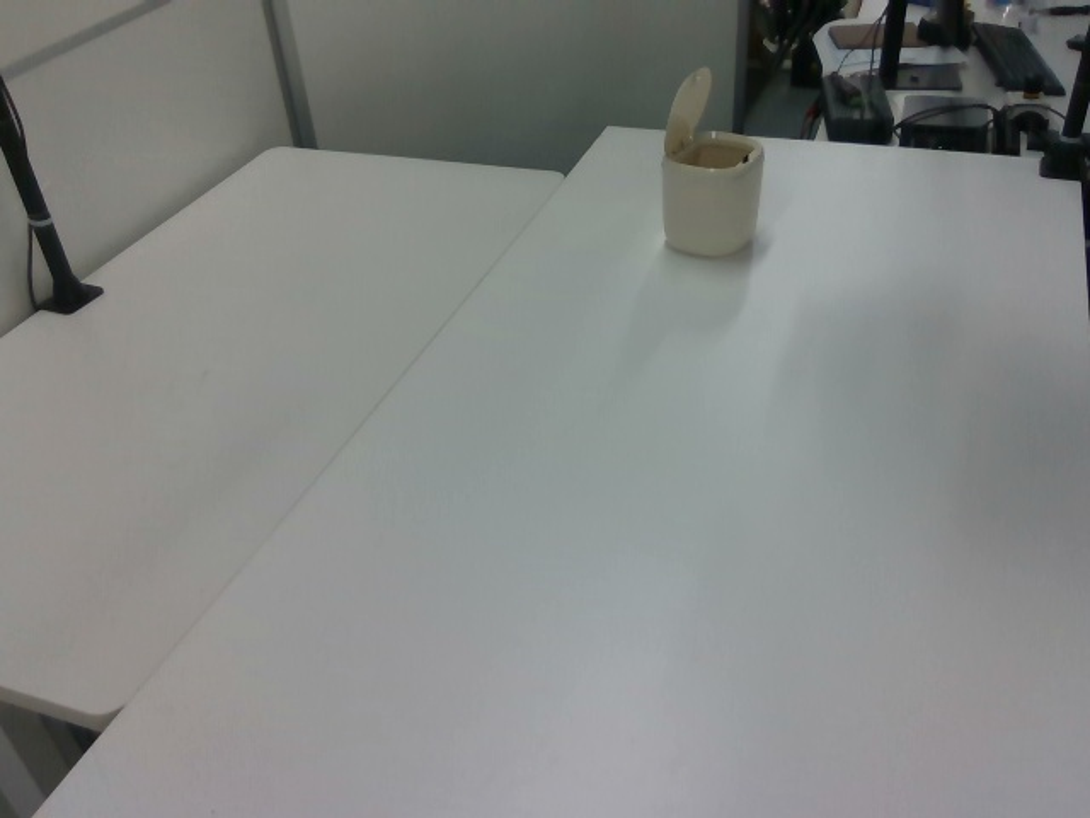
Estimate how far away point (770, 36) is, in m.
1.173
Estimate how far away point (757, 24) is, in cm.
117.7
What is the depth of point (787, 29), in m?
1.172
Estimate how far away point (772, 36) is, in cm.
117.5
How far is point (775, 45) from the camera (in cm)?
119.5
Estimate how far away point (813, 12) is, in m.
1.169
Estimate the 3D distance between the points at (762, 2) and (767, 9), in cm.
1.2
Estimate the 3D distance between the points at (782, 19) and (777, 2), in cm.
3.7
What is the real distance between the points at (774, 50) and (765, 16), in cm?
7.1
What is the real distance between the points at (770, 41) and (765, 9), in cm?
5.2
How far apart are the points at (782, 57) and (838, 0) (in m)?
0.084
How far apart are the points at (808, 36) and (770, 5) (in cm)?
8.7
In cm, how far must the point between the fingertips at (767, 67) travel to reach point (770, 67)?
1.8
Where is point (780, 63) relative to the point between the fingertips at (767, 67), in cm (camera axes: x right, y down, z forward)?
1.3, 0.0, -1.3
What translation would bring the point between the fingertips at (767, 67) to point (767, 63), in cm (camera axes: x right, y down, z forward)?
-0.4, 0.2, -1.9
